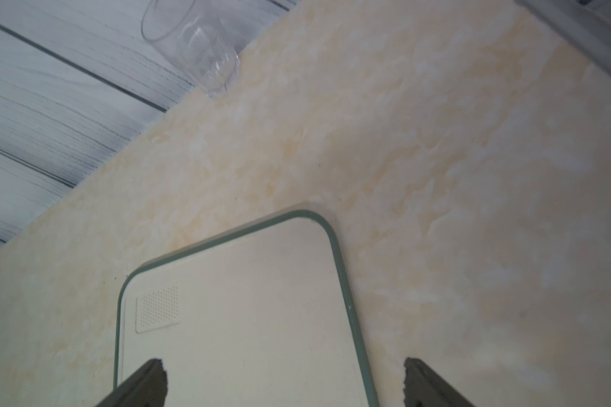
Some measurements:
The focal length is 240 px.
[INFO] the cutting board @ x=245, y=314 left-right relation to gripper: left
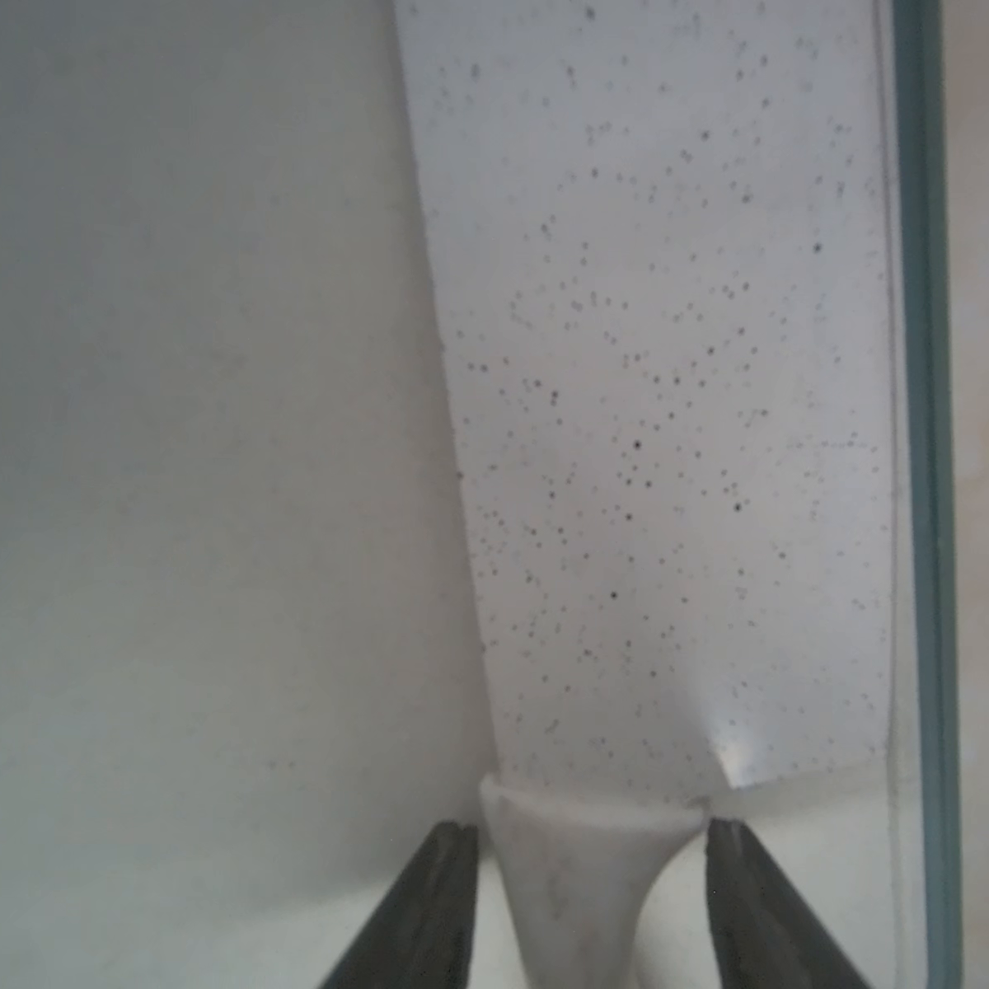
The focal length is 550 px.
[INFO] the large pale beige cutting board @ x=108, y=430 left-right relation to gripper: left
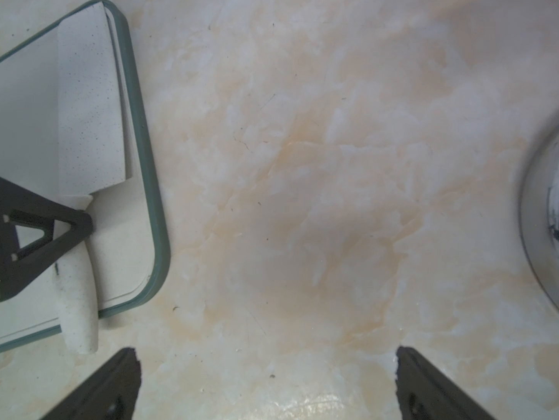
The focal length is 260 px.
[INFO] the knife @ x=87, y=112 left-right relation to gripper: left
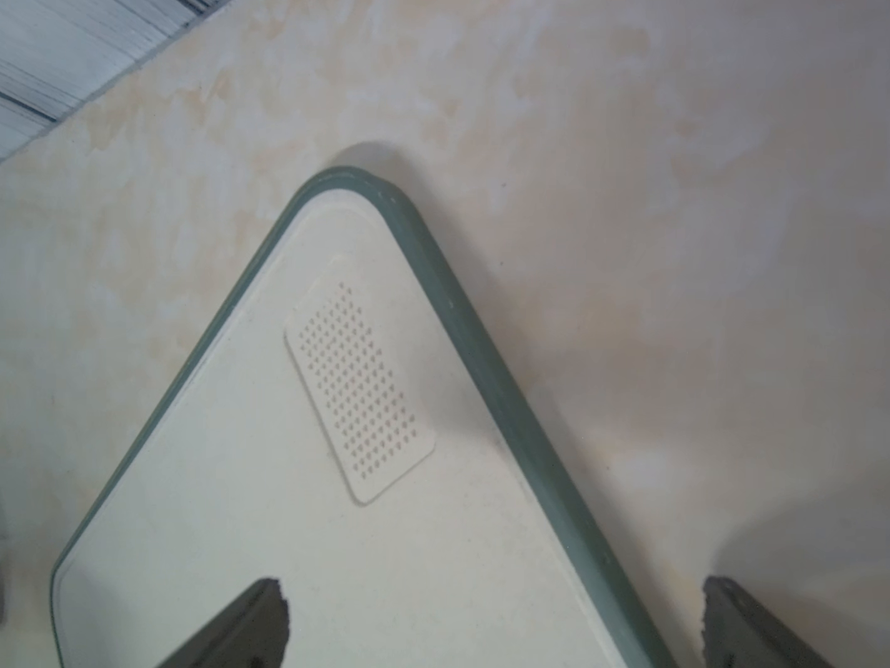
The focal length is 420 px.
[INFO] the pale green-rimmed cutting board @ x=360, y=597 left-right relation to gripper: left
